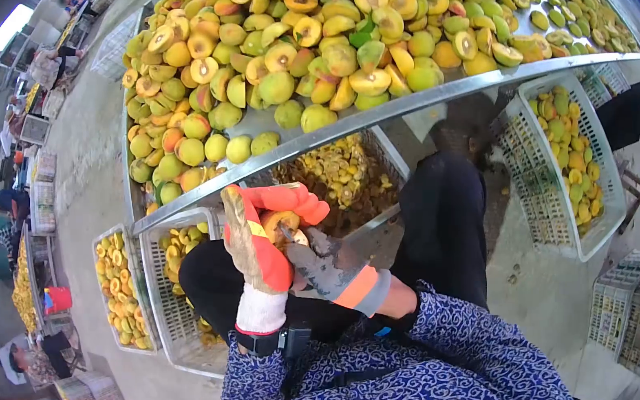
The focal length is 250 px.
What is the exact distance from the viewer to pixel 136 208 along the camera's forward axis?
20.90 inches

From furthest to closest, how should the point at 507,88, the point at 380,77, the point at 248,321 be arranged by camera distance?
the point at 507,88 > the point at 380,77 > the point at 248,321

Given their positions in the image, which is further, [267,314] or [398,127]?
[398,127]

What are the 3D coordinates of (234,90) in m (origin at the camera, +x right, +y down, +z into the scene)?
(-0.164, -0.212, 0.433)

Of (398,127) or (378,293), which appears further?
(398,127)

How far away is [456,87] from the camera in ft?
1.161

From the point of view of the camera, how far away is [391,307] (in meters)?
0.279

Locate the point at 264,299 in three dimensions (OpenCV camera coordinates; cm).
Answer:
(-6.4, 11.5, 27.1)

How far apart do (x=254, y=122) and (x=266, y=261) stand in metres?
0.339

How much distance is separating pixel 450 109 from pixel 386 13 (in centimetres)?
57.3

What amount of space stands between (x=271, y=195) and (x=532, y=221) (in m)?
0.858

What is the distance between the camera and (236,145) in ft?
1.522

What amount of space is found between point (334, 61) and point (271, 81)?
0.119 meters

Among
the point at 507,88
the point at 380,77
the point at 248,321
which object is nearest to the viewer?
the point at 248,321

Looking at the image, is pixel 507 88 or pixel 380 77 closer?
pixel 380 77

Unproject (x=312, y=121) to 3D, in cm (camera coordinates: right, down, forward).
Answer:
(-1.3, -13.6, 42.2)

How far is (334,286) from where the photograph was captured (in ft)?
0.895

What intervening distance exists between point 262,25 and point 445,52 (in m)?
0.361

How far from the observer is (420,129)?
788mm

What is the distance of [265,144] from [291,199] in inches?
7.99

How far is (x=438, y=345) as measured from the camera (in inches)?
11.16

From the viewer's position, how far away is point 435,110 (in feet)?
2.575

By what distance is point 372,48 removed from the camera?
33.1 centimetres
